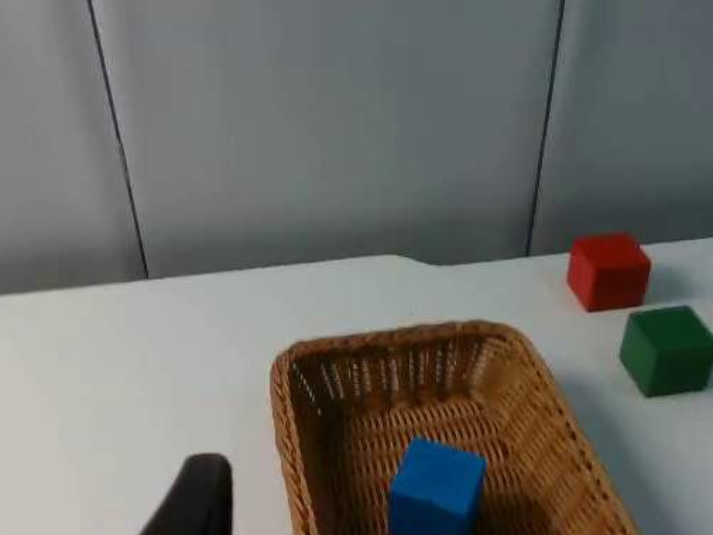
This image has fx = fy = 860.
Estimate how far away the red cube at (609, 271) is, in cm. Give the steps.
True size: about 7.0 cm
Opposite edges: (567, 276), (650, 268)
Size in the image = sqrt((650 - 567)^2 + (276 - 268)^2) = 83 px
Distance from the camera = focal length * true size / size in the image = 860 * 7.0 / 83 = 72.5 cm
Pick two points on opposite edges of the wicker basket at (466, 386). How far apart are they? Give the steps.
True size: about 20.2 cm
Opposite edges: (280, 455), (594, 453)
Size in the image = sqrt((594 - 280)^2 + (455 - 453)^2) = 314 px
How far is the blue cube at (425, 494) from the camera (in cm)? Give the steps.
True size: about 5.4 cm
Opposite edges: (391, 485), (476, 509)
Size in the image = sqrt((476 - 391)^2 + (509 - 485)^2) = 88 px
Distance from the camera = focal length * true size / size in the image = 860 * 5.4 / 88 = 52.8 cm
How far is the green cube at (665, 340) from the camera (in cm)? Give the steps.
True size: about 6.5 cm
Opposite edges: (661, 310), (672, 392)
Size in the image = sqrt((672 - 661)^2 + (392 - 310)^2) = 83 px
Distance from the camera = focal length * true size / size in the image = 860 * 6.5 / 83 = 67.3 cm
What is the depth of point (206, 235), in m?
0.904
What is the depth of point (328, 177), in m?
0.865
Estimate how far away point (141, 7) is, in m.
0.746
